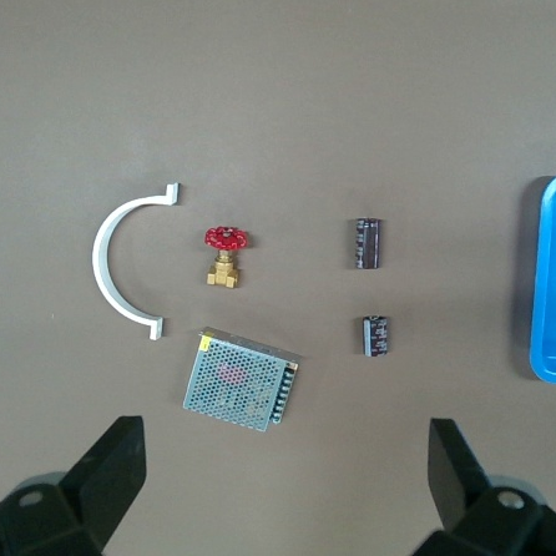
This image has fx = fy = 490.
Input: Gripper needs to go left or right to reach the red-handled brass valve?
Output: left
Input: How far must the fingertips go to be at the electrolytic capacitor at (x=367, y=257)? Answer in cm.
Output: 44.1
Input: How far does the red-handled brass valve lie from the point of view of this shot? Answer in cm.
Output: 58.7
Input: The red-handled brass valve: does the gripper go up or down in its camera picture to point straight at it?
Output: up
